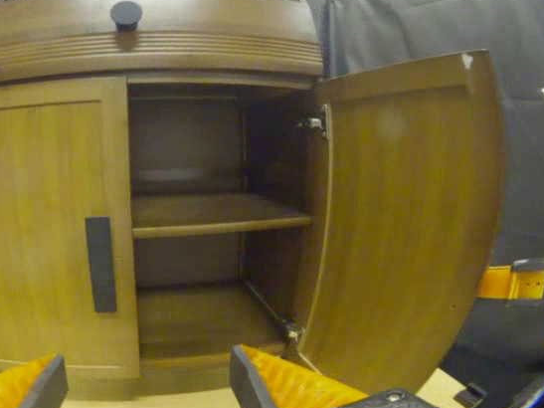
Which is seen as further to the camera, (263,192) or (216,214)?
(263,192)

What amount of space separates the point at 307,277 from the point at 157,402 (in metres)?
0.35

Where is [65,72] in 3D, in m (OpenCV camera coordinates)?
(-0.239, -0.193, 0.299)

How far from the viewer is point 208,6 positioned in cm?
36.5

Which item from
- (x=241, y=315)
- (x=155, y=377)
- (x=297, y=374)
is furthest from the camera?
(x=241, y=315)

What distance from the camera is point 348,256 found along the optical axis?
1.403 ft

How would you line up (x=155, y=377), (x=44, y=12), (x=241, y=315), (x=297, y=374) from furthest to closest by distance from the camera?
(x=241, y=315), (x=155, y=377), (x=44, y=12), (x=297, y=374)

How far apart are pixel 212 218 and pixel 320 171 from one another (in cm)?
18.1

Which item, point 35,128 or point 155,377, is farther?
point 155,377

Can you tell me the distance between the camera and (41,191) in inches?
11.98

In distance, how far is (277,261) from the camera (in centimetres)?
64.1

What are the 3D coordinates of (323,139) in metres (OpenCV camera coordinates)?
(0.080, -0.102, 0.455)

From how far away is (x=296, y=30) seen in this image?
1.372 feet

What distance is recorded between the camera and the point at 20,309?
1.029ft

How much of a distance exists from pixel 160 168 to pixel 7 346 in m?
0.55

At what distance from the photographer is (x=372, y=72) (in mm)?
344

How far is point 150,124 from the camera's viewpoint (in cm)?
68.1

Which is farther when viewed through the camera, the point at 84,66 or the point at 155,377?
the point at 155,377

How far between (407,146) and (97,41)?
39.5 cm

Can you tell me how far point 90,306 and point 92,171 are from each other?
8.32 inches

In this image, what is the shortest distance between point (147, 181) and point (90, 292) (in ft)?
1.33

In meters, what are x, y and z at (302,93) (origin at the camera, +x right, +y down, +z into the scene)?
(0.062, -0.194, 0.484)

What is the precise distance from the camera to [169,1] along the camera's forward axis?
34.2 cm
